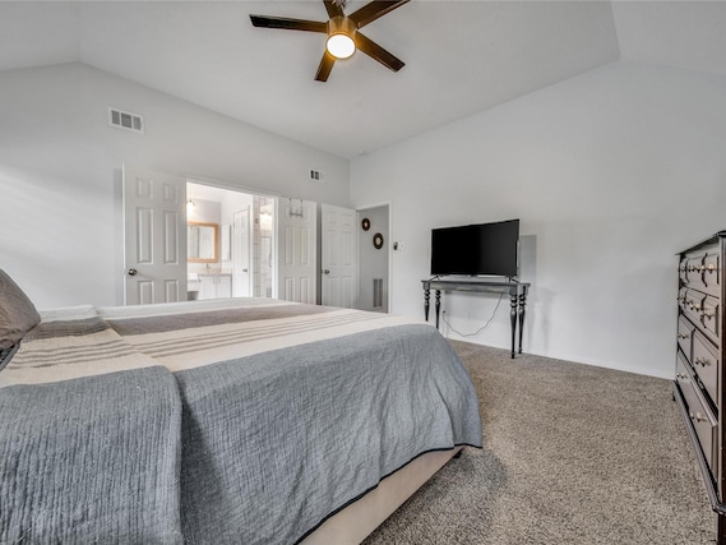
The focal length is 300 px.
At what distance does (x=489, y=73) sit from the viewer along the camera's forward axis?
304cm

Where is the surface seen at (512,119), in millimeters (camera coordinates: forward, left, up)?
(3541, -1749, 1794)

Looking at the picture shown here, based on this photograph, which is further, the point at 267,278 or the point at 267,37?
the point at 267,278

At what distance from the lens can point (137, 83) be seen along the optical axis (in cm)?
324

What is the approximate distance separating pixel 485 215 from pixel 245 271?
4022 mm

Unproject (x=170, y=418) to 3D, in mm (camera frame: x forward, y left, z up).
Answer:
(578, 369, -279)

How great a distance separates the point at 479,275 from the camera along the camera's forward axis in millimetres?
3519

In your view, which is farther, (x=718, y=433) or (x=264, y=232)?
(x=264, y=232)

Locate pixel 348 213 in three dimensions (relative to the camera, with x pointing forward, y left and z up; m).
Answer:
(5.30, 0.25, 1.03)

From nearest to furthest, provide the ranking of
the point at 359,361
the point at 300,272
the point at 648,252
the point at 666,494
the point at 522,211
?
the point at 359,361, the point at 666,494, the point at 648,252, the point at 522,211, the point at 300,272

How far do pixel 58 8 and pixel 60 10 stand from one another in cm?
4

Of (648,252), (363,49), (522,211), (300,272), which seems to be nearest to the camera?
(363,49)

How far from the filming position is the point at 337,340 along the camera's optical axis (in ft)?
3.64

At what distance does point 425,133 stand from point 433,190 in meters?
0.86

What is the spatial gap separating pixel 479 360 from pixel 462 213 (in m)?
1.89

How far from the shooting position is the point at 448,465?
1.51 m

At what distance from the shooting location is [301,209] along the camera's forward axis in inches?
185

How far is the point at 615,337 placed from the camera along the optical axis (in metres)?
2.88

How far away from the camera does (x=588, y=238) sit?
301cm

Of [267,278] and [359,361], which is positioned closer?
[359,361]

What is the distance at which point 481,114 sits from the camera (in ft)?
12.5

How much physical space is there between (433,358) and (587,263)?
2602 millimetres

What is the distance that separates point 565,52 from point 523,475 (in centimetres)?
340
